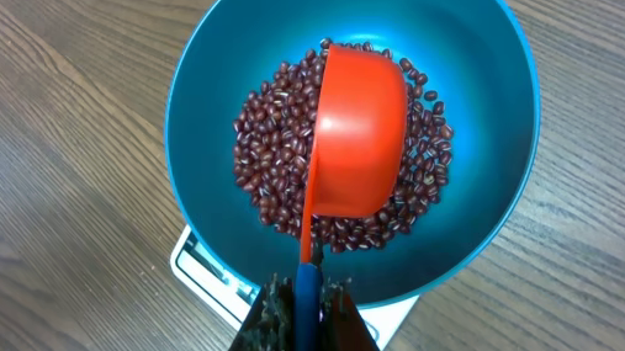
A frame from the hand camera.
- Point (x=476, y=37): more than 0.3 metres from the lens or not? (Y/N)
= N
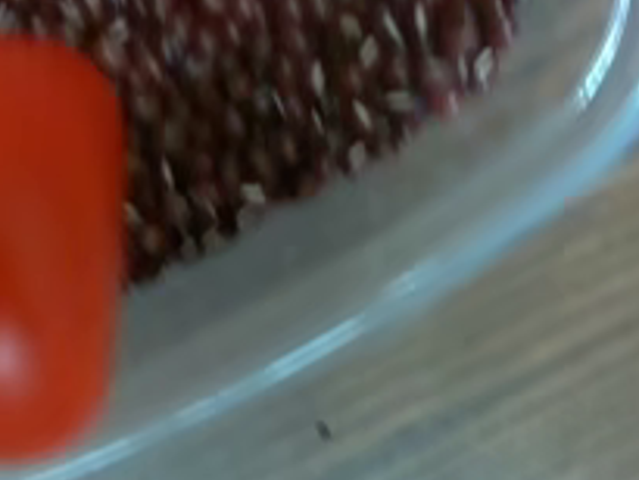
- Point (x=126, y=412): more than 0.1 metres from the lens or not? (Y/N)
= Y
